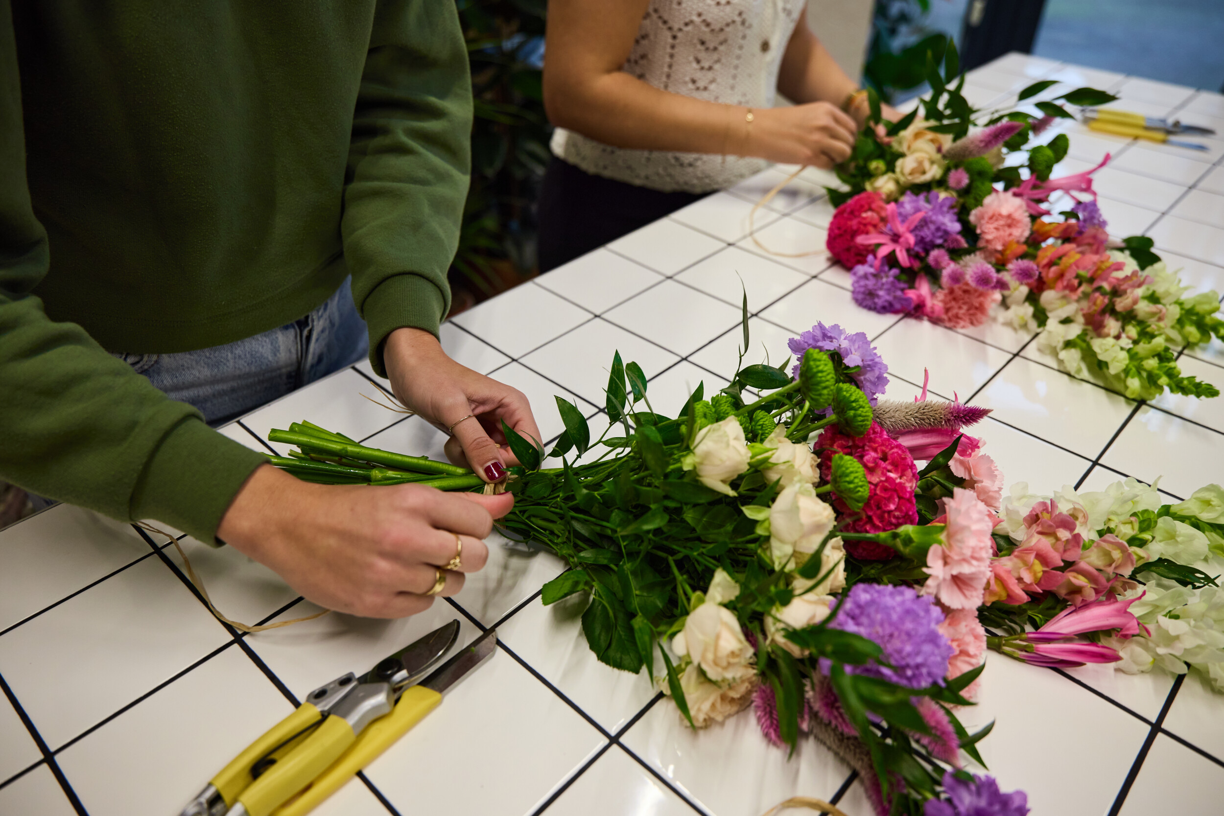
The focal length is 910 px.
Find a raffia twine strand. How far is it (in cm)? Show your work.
Location: (209, 599)
Endpoints: (136, 524), (293, 624)
Apparent size = √((293 − 136)² + (624 − 524)²) = 186 px
Physical size ≈ 12.3 cm
Depth = focal length × physical size ÷ apparent size = 910 × 12.3 ÷ 186 = 60.2 cm
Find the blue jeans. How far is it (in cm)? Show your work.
Location: (260, 361)
Endpoints: (154, 385), (365, 332)
Apparent size = √((365 − 154)² + (385 − 332)²) = 218 px
Physical size ≈ 19.5 cm
Depth = focal length × physical size ÷ apparent size = 910 × 19.5 ÷ 218 = 81.4 cm
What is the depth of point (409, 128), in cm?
79.5
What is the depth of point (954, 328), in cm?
88.6
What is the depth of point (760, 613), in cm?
53.4
